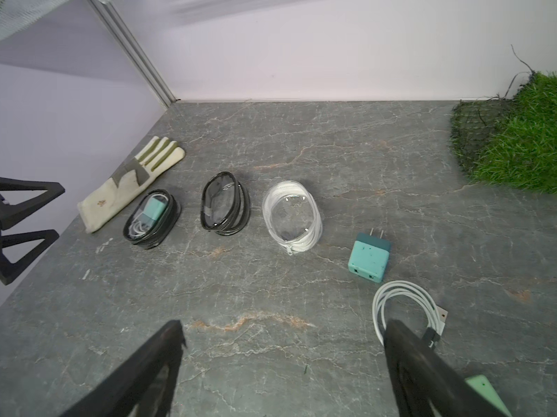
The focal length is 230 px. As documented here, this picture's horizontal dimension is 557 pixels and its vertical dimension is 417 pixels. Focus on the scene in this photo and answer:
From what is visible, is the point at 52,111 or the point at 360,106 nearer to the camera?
the point at 360,106

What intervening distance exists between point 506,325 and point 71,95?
862mm

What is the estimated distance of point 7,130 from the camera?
0.472 metres

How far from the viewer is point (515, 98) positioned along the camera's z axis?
0.325 metres

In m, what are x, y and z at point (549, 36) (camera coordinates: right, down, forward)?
(0.362, -0.215, 0.300)

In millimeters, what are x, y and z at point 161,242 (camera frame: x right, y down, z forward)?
(-214, 57, 433)

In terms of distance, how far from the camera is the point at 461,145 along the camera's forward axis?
33.9 centimetres

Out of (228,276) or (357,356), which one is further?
(228,276)

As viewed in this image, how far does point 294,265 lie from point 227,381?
0.153m

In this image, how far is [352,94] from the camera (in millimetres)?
491

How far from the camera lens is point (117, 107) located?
2.087 ft

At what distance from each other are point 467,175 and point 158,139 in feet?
2.125

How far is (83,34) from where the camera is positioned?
0.553m

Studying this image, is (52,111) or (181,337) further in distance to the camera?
(52,111)

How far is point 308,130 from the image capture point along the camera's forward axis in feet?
1.550

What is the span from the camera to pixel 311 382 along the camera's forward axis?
0.260 metres

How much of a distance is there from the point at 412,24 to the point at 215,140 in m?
0.423
